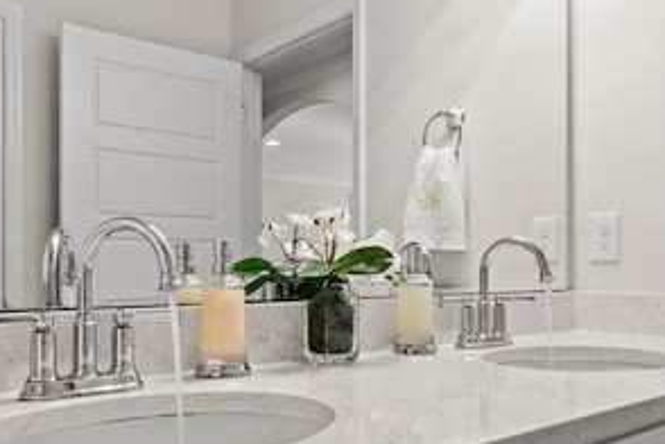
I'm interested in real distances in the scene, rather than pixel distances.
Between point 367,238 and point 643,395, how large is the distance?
2.13ft

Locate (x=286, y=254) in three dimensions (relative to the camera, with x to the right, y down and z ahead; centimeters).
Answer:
(-8, 6, 121)

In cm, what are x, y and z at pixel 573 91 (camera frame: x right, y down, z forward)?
(59, -32, 177)

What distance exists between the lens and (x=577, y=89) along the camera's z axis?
5.79ft

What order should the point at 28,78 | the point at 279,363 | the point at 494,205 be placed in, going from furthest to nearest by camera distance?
the point at 494,205
the point at 279,363
the point at 28,78

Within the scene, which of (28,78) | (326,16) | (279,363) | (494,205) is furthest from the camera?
(494,205)

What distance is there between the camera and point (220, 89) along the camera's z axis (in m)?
1.15

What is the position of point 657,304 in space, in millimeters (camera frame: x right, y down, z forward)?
(719, 185, 1568)

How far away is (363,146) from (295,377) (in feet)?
1.87

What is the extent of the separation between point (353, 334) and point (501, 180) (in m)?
0.69

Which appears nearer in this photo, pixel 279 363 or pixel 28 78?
pixel 28 78

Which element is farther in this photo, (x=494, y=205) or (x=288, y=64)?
(x=494, y=205)

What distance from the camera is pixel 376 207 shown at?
143 cm

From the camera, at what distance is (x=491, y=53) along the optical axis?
170cm

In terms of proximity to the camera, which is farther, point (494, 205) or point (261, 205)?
point (494, 205)

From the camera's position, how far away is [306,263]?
1196mm

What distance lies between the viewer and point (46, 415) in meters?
0.78

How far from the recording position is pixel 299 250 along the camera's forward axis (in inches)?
47.8

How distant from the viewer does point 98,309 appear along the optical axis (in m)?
0.98

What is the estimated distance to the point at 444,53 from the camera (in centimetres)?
161

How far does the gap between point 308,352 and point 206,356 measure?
20 cm

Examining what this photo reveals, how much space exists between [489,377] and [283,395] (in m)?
0.32

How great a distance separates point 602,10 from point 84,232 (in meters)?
1.34
